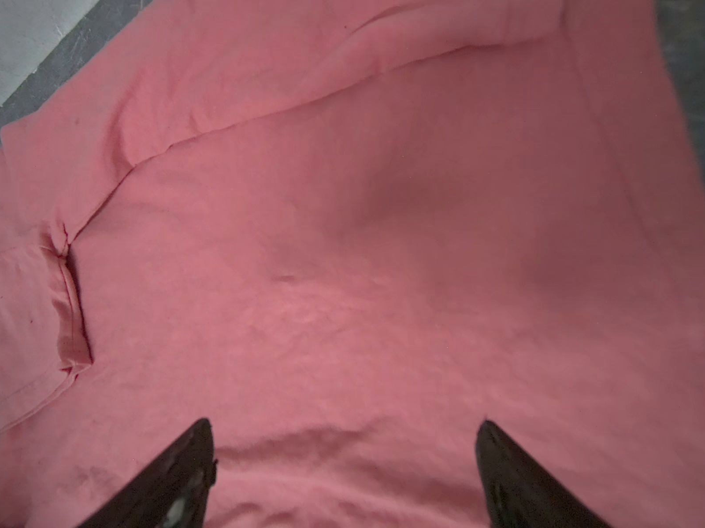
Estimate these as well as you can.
Q: How far are the tips of the gripper jaws from the cloth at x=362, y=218?
A: Approx. 4.2in
